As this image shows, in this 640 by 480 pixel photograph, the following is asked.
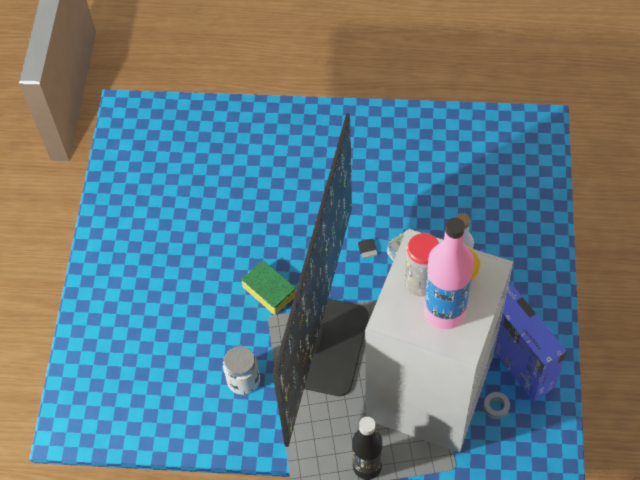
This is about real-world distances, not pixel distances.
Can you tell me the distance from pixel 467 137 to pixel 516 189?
7.22 inches

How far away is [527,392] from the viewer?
2544 millimetres

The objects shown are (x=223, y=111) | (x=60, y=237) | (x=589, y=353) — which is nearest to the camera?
(x=223, y=111)

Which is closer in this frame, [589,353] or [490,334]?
[490,334]

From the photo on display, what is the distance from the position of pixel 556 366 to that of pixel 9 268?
1920 millimetres

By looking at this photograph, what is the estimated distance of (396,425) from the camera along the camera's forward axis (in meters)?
2.493

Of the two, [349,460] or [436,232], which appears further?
[436,232]

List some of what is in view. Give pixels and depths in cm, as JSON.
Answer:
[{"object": "jar", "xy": [418, 262], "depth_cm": 209.1}, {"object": "plug", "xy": [367, 248], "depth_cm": 272.9}]

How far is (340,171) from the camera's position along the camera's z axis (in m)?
2.367

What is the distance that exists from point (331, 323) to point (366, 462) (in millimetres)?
372

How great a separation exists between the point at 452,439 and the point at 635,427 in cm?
112.0

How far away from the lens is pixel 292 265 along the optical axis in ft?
8.946

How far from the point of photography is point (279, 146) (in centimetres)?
289.3

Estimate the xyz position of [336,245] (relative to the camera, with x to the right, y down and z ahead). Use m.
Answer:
(0.034, 0.011, 2.513)

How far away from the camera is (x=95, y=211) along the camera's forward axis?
9.245ft

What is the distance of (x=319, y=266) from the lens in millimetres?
2329

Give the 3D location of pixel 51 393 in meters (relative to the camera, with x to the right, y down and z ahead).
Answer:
(-0.578, 0.330, 2.588)

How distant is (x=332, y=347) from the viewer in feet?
8.552
